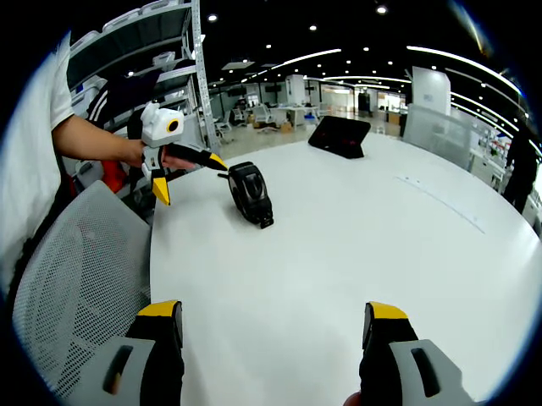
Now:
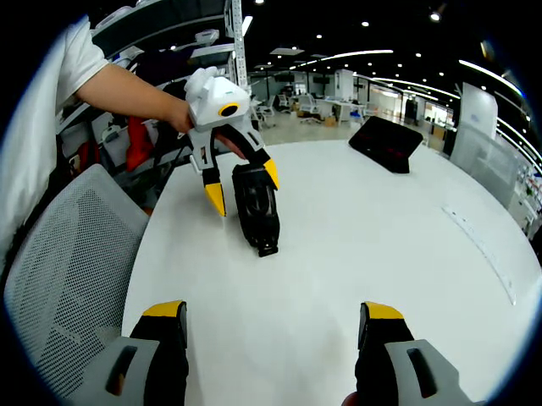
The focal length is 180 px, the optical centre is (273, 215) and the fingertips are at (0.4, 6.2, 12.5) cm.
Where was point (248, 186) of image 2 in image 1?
[246, 176]
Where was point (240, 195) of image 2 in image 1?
[241, 185]
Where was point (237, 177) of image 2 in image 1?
[234, 173]
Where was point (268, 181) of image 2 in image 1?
[258, 172]
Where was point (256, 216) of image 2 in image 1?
[253, 199]
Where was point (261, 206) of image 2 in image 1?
[257, 190]
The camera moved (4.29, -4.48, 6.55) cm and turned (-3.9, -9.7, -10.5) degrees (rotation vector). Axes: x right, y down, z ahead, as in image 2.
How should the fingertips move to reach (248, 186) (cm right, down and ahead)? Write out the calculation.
Match in image 1: (246, 176)
Lens distortion: small
With the camera's turn undone = (246, 176) rotated by (3.9, 9.7, 10.5) degrees = (285, 162)
Parallax in x = 285 - 248 = 37 px
Pixels from centre = 285 - 273 = 12 px
Depth = (focal length * move right - pixels from centre * move ahead) / parallax = (180 * 4.29 - 12 * 6.55) / 37 = (772.2 - 78.6) / 37 = 693.6 / 37 = 18.7 cm
Right of the camera = (x - centre x) * depth / focal length = (248 - 273) * 18.7 / 180 = -2.6 cm
Down from the camera = (y - centre y) * depth / focal length = (186 - 215) * 18.7 / 180 = -3.0 cm
From the fingertips = (right, down, depth) - fingertips = (-2.6, -3.0, 18.7) - (0.4, 6.2, 12.5) = (-3.0, -9.2, 6.2) cm
Would the fingertips close on that exact spot? no
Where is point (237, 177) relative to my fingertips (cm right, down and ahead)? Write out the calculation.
Match in image 1: (234, 173)
Lens distortion: small
With the camera's turn undone = (234, 173) rotated by (3.9, 9.7, 10.5) degrees = (274, 157)
Parallax in x = 274 - 237 = 37 px
Pixels from centre = 274 - 273 = 1 px
Depth = (focal length * move right - pixels from centre * move ahead) / parallax = (180 * 4.29 - 1 * 6.55) / 37 = (772.2 - 6.55) / 37 = 765.65 / 37 = 20.7 cm
Right of the camera = (x - centre x) * depth / focal length = (237 - 273) * 20.7 / 180 = -4.1 cm
Down from the camera = (y - centre y) * depth / focal length = (177 - 215) * 20.7 / 180 = -4.4 cm
From the fingertips = (right, down, depth) - fingertips = (-4.1, -4.4, 20.7) - (0.4, 6.2, 12.5) = (-4.5, -10.6, 8.2) cm
Would the fingertips close on that exact spot? no
